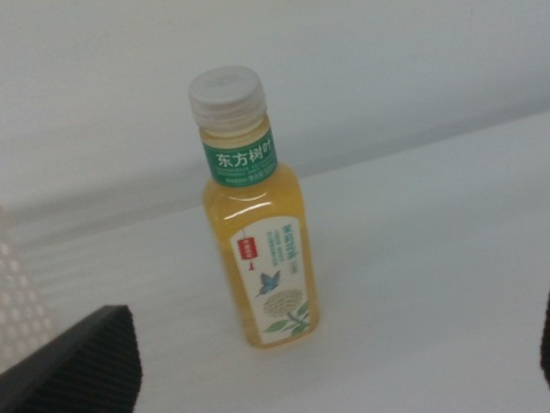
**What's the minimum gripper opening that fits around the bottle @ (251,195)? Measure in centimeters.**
The bottle @ (251,195): about 5.7 centimeters.

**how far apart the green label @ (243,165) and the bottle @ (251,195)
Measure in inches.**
My estimate is 0.8 inches.

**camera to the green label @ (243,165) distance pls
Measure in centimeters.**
Its depth is about 29.1 centimeters.

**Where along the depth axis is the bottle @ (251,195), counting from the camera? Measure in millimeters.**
The camera is 303 millimeters from the bottle @ (251,195).

